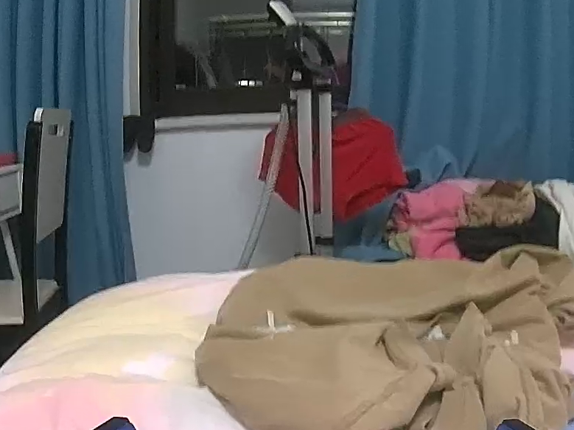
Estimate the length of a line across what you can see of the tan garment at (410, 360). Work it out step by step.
Physical span ≈ 34.5 cm
Endpoints: (197, 372), (560, 353)
Span in pixels = √((560 − 197)² + (372 − 353)²) = 363 px
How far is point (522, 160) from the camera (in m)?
1.720
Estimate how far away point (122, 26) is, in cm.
158.3
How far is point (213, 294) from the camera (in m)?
0.674
